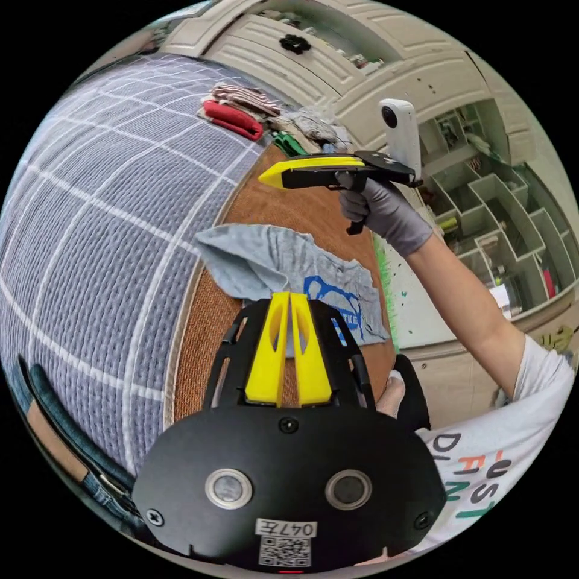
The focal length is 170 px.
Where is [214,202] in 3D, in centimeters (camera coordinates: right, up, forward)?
(-21.8, 26.2, 41.6)

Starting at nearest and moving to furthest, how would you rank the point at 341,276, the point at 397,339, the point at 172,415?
1. the point at 172,415
2. the point at 341,276
3. the point at 397,339

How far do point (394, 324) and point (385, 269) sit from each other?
994 mm

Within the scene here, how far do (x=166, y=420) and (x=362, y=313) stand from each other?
0.80 metres

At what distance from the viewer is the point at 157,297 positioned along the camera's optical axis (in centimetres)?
27.0

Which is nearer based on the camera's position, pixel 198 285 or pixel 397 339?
pixel 198 285

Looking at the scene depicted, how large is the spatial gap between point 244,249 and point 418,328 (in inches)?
105.19

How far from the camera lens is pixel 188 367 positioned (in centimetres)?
27.2

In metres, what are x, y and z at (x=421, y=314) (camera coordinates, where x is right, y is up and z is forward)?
(1.956, -0.293, 2.086)

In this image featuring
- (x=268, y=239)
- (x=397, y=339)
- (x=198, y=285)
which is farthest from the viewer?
(x=397, y=339)

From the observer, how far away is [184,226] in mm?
344

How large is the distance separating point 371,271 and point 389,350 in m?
0.50

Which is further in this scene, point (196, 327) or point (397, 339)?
point (397, 339)

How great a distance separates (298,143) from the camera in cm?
77.0

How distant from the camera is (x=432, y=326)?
1.91m

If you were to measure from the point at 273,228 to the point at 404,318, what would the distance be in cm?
262.5

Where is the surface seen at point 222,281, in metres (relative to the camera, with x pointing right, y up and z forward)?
(-0.158, 0.031, 0.372)

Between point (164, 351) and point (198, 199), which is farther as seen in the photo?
point (198, 199)

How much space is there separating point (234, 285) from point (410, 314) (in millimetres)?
2733

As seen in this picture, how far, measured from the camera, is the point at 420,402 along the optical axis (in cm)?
72.4

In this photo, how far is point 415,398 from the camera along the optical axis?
0.74m

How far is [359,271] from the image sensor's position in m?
0.84

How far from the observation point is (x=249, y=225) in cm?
46.8
